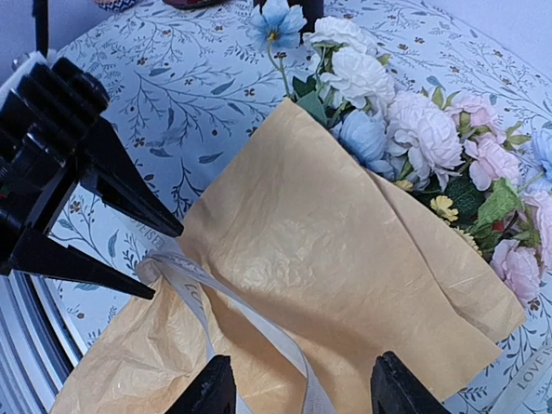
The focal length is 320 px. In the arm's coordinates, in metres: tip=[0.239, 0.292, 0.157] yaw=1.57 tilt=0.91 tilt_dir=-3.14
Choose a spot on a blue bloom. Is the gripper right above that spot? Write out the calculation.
Blue bloom: at (277, 24)
Where the gripper would land: (304, 362)
Gap right in the image ≈ -0.019 m
Gap up in the image ≈ 0.299 m
Image right, in the arm's axes = (cos(yaw), sin(yaw)) = (cos(1.57), sin(1.57)) = (0.001, 1.000)
Image up, in the arm's axes = (-sin(yaw), cos(yaw)) = (-1.000, 0.001)
Move = gap right · image right + gap up · image up = -0.019 · (0.001, 1.000) + 0.299 · (-1.000, 0.001) = (-0.299, -0.019) m
New position = tip + move = (0.239, 0.292) + (-0.299, -0.019) = (-0.060, 0.273) m
Length of the move = √((-0.299)² + (-0.019)²) = 0.300 m
Lined up (within 0.02 m)? 0.300 ≥ 0.02, so no
